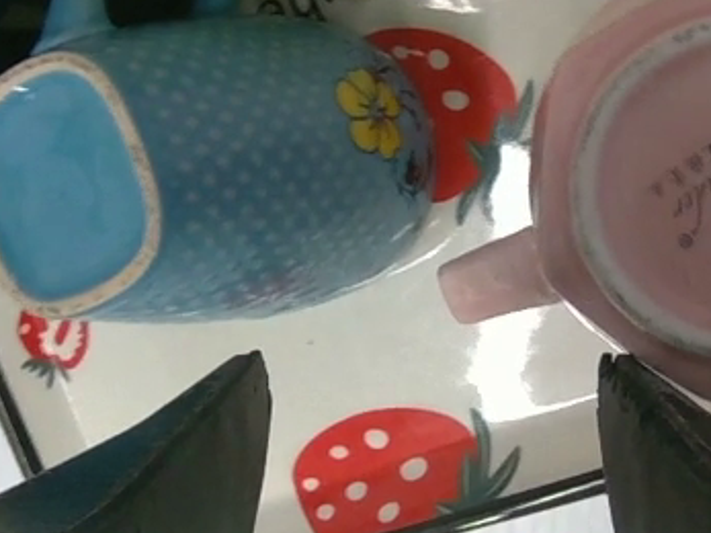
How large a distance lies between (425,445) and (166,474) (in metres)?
0.182

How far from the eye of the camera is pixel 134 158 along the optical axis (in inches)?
6.74

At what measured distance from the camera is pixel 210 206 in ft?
0.588

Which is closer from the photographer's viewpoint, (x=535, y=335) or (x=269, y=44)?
(x=269, y=44)

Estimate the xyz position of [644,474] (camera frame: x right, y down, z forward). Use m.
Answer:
(0.038, 0.027, 0.112)

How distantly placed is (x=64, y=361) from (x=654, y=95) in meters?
0.259

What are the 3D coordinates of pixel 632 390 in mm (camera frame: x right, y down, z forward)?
(39, 17, 122)

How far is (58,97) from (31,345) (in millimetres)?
180

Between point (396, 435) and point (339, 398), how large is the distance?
0.022 metres

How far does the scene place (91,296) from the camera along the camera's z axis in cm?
18.2

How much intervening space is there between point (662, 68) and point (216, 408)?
0.080 metres

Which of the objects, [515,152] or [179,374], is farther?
[179,374]

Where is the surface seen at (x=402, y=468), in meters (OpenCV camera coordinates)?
(0.015, 0.063, 0.274)

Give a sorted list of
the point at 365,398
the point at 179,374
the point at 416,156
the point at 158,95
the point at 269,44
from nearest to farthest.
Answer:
the point at 158,95 < the point at 269,44 < the point at 416,156 < the point at 365,398 < the point at 179,374

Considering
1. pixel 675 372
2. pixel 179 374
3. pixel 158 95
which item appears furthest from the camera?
pixel 179 374

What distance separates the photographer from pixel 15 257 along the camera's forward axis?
190mm

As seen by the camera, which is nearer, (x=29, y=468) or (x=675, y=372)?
(x=675, y=372)

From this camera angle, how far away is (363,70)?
0.229 m

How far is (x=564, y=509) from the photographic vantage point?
0.835 feet

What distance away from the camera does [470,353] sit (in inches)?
10.20

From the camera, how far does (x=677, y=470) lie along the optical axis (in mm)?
97

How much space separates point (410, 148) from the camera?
0.235m
